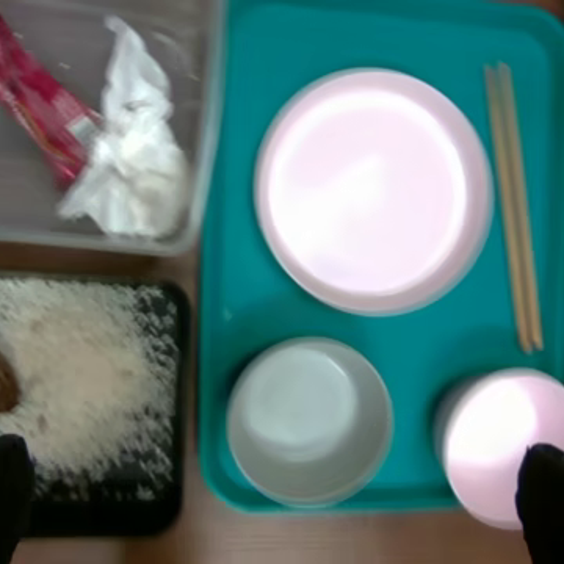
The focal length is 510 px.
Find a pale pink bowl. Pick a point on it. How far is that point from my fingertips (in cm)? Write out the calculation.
Where the fingertips would meet: pixel (271, 463), depth ≈ 9.5 cm
Pale pink bowl: pixel (372, 171), depth ≈ 40.6 cm
Forward = object depth − fingertip depth = 40.6 − 9.5 = 31.1 cm
Right of the fingertips ≈ 7.7 cm
Down from the fingertips ≈ -12.3 cm
Straight-line distance = √(forward² + right² + down²) = √(31.1² + 7.7² + (-12.3)²) = 34.3 cm
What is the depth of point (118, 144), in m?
0.34
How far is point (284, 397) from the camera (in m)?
0.41
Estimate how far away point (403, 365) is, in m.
0.42
